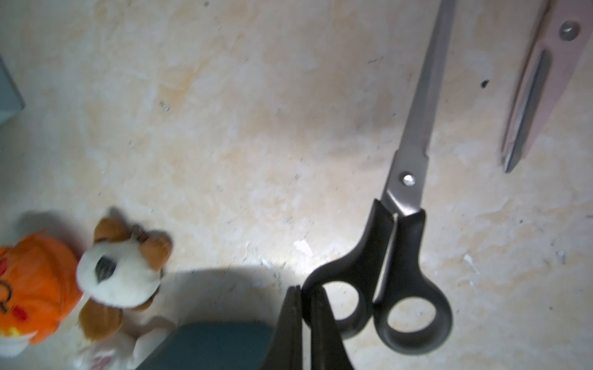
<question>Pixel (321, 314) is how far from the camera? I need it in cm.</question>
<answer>roughly 7 centimetres</answer>
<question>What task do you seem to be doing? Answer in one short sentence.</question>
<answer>I seem to be picking up or placing a pair of scissors.</answer>
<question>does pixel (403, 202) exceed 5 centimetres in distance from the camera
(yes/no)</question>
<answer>yes</answer>
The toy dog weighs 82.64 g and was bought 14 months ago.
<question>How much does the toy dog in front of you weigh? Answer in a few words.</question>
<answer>It weighs 82.64 g.</answer>
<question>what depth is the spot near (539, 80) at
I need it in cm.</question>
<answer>roughly 14 centimetres</answer>
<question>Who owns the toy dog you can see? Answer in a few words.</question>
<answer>I can't tell from the photo.</answer>
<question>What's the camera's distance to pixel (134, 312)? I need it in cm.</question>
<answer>roughly 24 centimetres</answer>
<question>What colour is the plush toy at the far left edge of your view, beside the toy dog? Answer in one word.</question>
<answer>Orange</answer>
